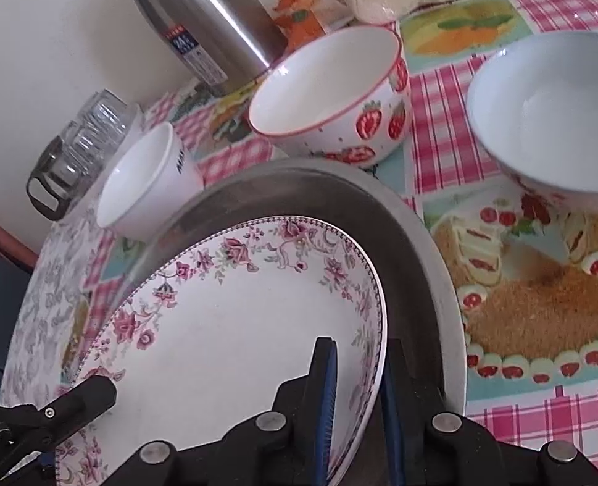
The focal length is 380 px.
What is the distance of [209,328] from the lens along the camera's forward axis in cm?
19.7

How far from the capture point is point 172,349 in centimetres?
20.1

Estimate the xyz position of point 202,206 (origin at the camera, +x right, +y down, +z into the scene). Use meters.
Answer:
(-0.060, -0.023, 0.231)

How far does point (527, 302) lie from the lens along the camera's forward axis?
0.494 feet

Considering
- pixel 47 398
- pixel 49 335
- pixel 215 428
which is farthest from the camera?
pixel 49 335

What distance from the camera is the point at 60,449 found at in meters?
0.151

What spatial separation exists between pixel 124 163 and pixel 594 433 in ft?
1.444

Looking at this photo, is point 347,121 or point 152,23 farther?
point 152,23

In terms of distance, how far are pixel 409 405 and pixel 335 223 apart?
0.101m

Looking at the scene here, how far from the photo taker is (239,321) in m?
0.187

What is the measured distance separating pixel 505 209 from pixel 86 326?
422 mm

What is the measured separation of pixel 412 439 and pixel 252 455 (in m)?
0.034

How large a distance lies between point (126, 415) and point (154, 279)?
0.262 ft

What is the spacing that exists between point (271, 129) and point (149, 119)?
17.91 inches

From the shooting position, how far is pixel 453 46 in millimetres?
268

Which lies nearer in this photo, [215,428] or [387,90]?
[215,428]

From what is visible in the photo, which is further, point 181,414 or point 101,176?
point 101,176

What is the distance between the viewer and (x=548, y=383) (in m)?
0.127

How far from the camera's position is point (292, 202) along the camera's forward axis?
0.191 metres

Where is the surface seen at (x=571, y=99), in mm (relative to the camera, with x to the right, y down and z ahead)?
(141, -78, 152)

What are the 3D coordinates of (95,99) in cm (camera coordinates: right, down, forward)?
(-38.4, -26.0, 59.4)

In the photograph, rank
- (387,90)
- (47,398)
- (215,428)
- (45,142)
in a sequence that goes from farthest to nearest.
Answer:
(45,142) → (47,398) → (387,90) → (215,428)

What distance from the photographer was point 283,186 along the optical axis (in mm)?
194
